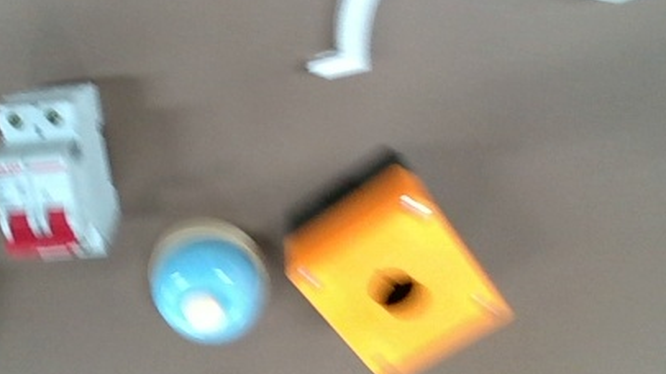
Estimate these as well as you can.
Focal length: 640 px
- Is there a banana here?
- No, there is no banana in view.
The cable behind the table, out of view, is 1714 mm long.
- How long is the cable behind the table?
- The cable behind the table is 1714 mm long.
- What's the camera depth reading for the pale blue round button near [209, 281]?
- 13 in
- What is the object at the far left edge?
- It is a white circuit breaker with red switches.
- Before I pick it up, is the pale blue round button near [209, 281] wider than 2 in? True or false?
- true
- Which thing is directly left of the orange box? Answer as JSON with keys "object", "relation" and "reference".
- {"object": "blue round object", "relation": "next to", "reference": "orange box"}
